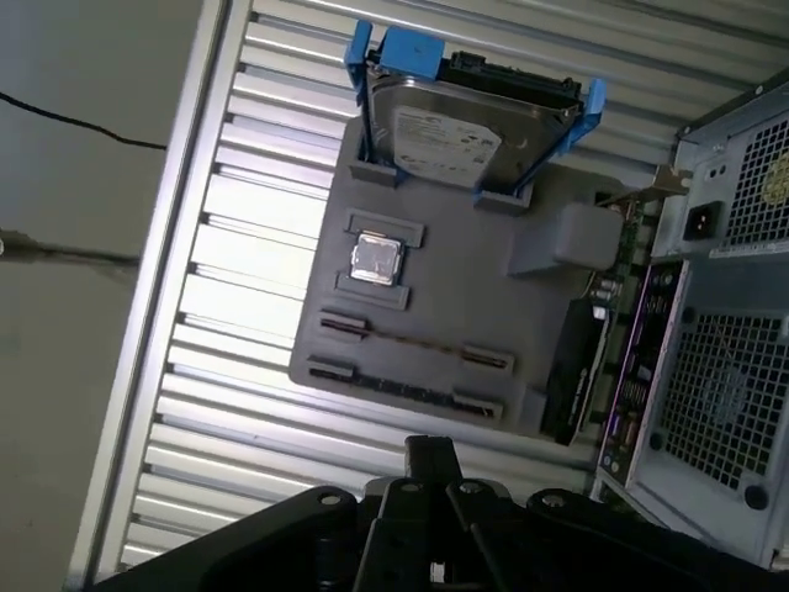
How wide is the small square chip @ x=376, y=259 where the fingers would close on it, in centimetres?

Edge to edge, the small square chip @ x=376, y=259 spans 3.6 centimetres.

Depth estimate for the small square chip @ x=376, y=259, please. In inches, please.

The camera is separated from the small square chip @ x=376, y=259 by 13.9 inches.

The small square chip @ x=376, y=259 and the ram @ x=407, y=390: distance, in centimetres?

The actual distance between the small square chip @ x=376, y=259 and the ram @ x=407, y=390 is close to 10.0 centimetres.

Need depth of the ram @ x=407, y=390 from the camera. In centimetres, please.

Measured from the camera, the ram @ x=407, y=390 is 36.3 centimetres away.

